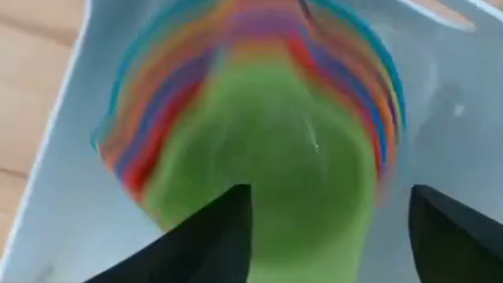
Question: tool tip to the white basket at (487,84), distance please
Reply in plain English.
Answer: My estimate: 10.1 cm.

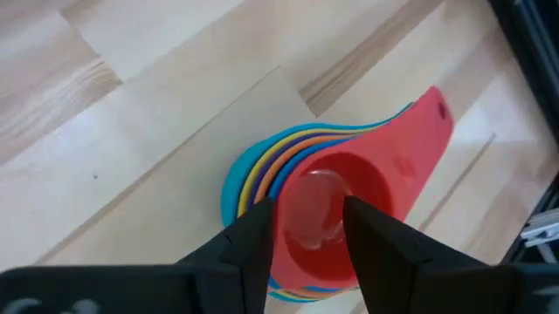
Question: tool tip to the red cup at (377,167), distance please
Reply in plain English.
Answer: My estimate: 4.1 cm.

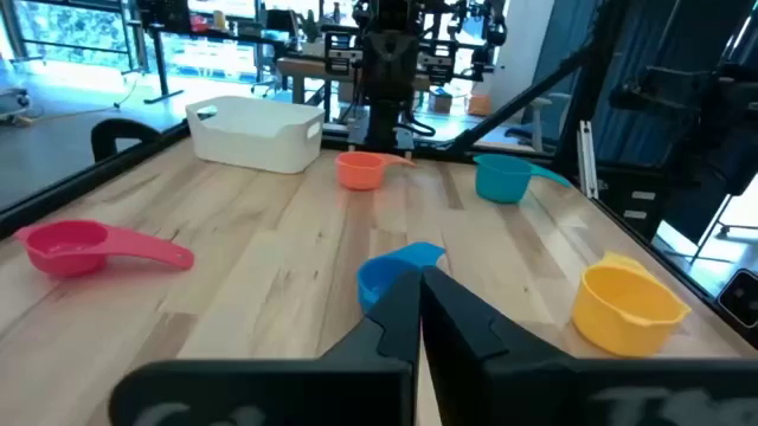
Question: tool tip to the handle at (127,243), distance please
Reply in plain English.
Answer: My estimate: 34.6 cm.

